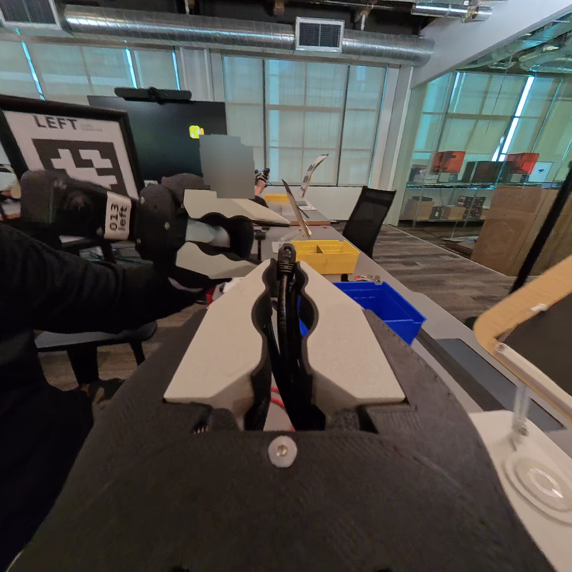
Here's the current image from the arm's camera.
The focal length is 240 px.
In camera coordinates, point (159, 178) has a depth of 11.2ft.
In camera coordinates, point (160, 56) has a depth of 12.8ft.
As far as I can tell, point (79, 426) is 1.2ft from the camera.
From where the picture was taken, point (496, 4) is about 9.0ft away.
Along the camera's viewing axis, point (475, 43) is 9.9ft out.
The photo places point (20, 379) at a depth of 1.0ft.
